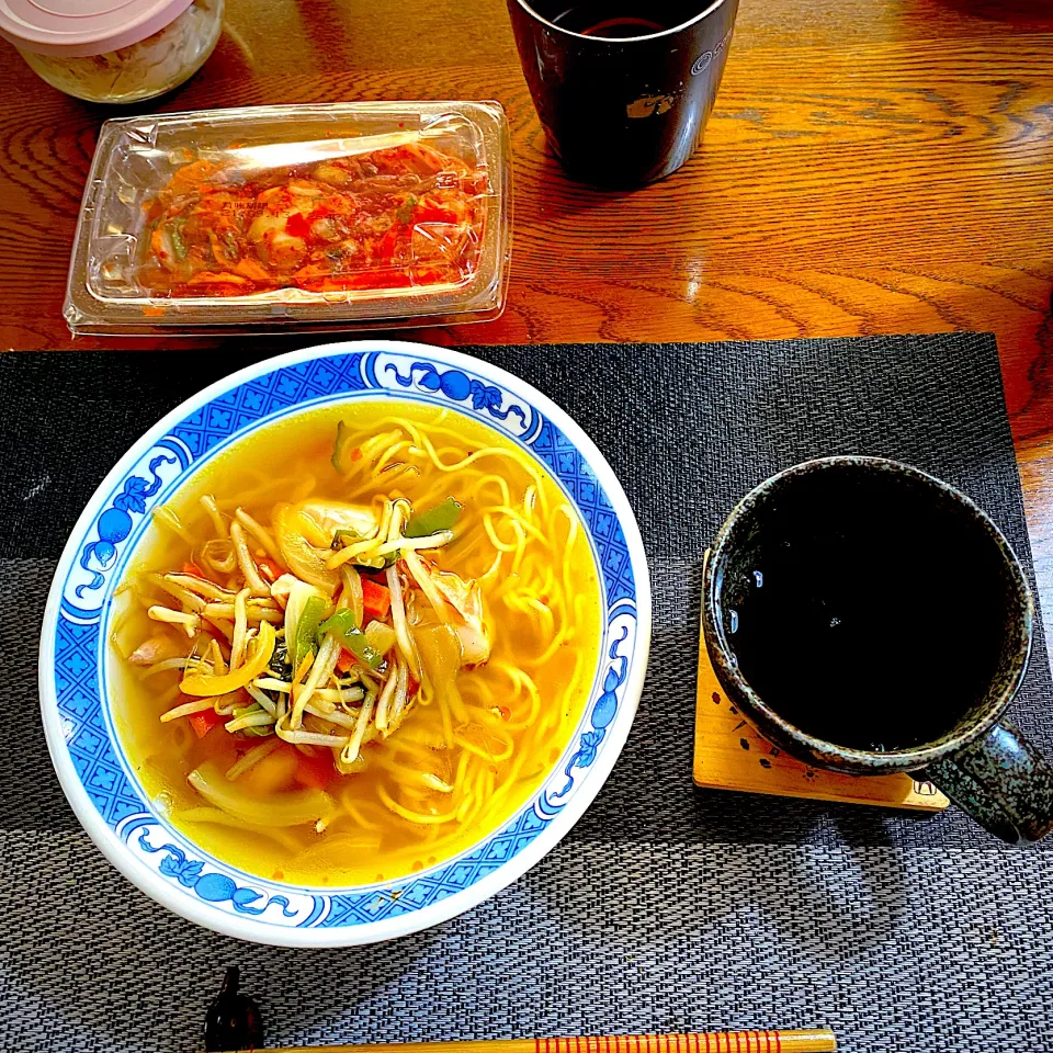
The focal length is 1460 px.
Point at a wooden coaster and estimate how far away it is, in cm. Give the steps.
Position in the image: (778, 769)
Endpoints: (694, 725), (938, 811)
Span in the image = √((938 - 694)² + (811 - 725)²) = 259 px
Real span ≈ 8.6 cm
Depth = focal length · real span / span in the image = 1460 · 8.6 / 259 = 48.5 cm
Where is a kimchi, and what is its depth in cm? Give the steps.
Position in the image: (317, 225)
Endpoints: (149, 238), (482, 212)
Span in the image = √((482 - 149)² + (238 - 212)²) = 334 px
Real span ≈ 13.1 cm
Depth = focal length · real span / span in the image = 1460 · 13.1 / 334 = 57.3 cm
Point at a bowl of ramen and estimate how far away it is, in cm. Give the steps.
Position in the image: (347, 644)
Endpoints: (105, 855), (584, 433)
Span in the image = √((584 - 105)² + (855 - 433)²) = 638 px
Real span ≈ 21.5 cm
Depth = focal length · real span / span in the image = 1460 · 21.5 / 638 = 49.2 cm
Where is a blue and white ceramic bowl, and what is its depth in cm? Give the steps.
Position in the image: (127, 525)
Endpoints: (110, 859), (566, 416)
Span in the image = √((566 - 110)² + (859 - 416)²) = 636 px
Real span ≈ 20.5 cm
Depth = focal length · real span / span in the image = 1460 · 20.5 / 636 = 47.1 cm
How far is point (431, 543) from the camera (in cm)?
51.1
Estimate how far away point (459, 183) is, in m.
0.584
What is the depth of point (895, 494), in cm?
45.7
